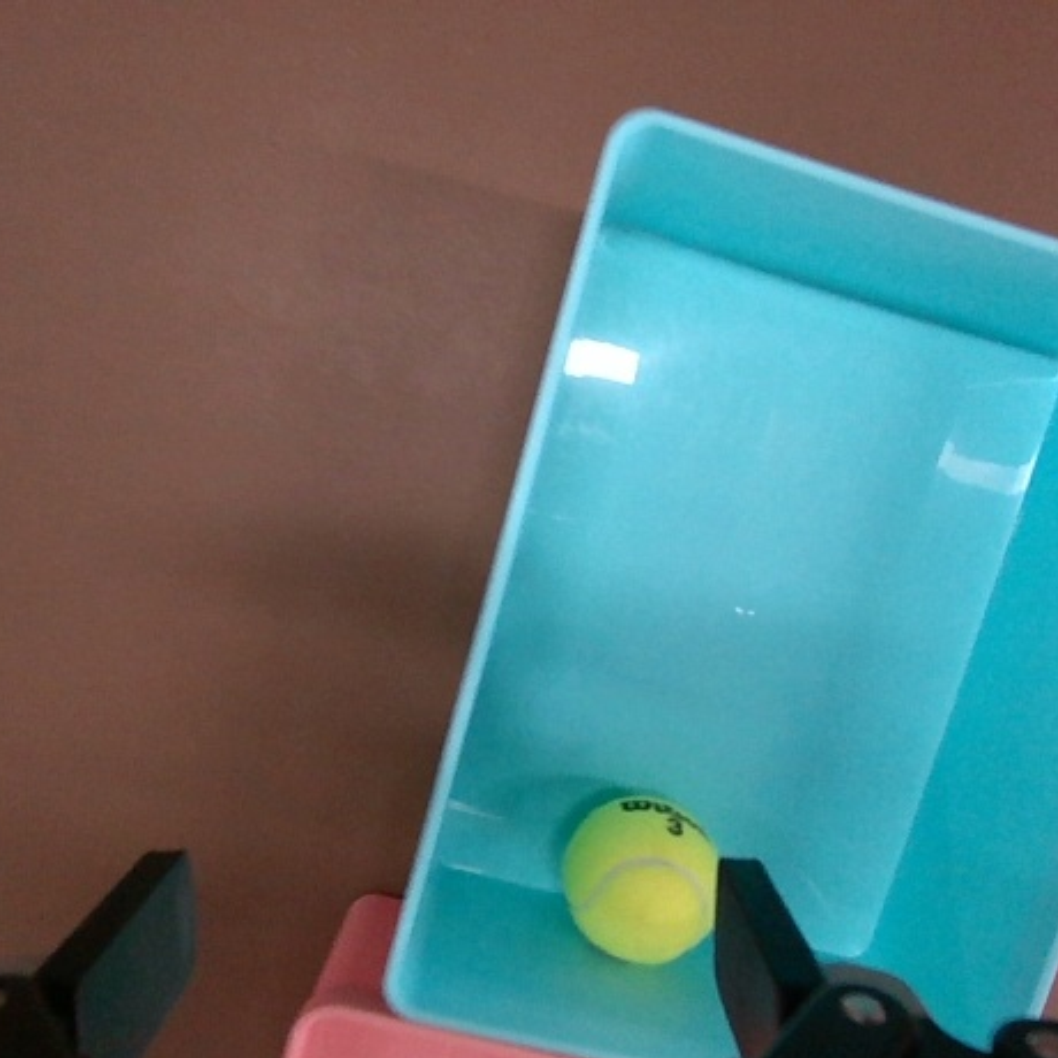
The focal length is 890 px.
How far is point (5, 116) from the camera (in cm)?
35.9
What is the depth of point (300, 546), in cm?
38.8
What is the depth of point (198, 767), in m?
0.399
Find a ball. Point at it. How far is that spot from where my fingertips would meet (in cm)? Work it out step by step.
Where the fingertips would meet: pixel (462, 879), depth: about 16.4 cm
Ball: pixel (635, 879), depth: about 36.7 cm
Ahead = object depth - fingertip depth = 36.7 - 16.4 = 20.3 cm
Right of the fingertips: about 5.8 cm
Down from the fingertips: about 7.4 cm
Total distance = sqrt(ahead^2 + right^2 + down^2) = sqrt(20.3^2 + 5.8^2 + 7.4^2) = 22.4 cm
